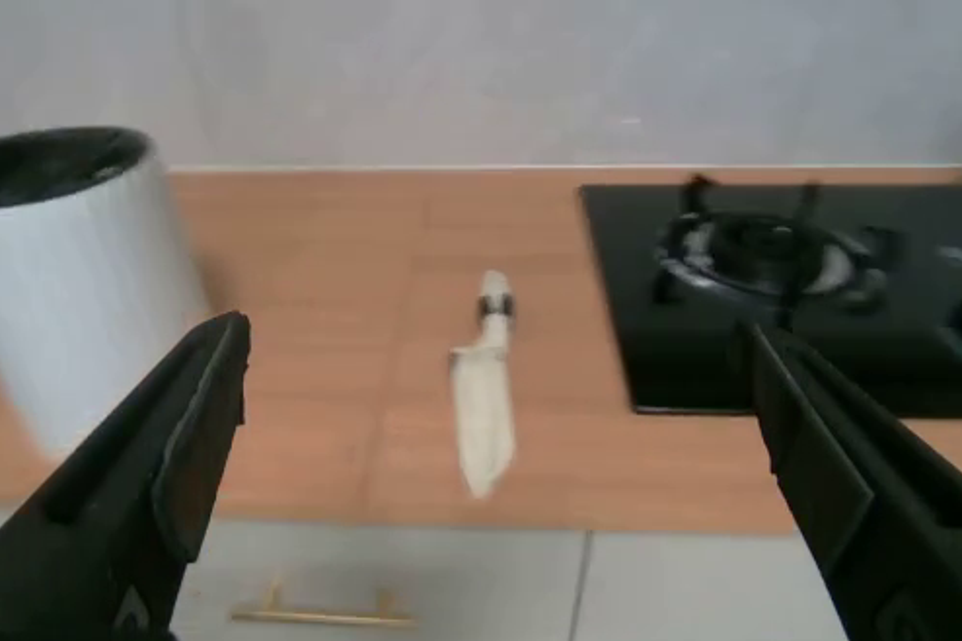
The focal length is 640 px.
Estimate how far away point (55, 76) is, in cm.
87.1
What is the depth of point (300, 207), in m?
0.80
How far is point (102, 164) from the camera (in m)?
0.42
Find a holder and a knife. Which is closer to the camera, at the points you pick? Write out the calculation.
Holder: pixel (73, 273), depth ≈ 37.8 cm
Knife: pixel (485, 396), depth ≈ 49.3 cm
Compare the depths: 37.8 < 49.3
Closer: holder
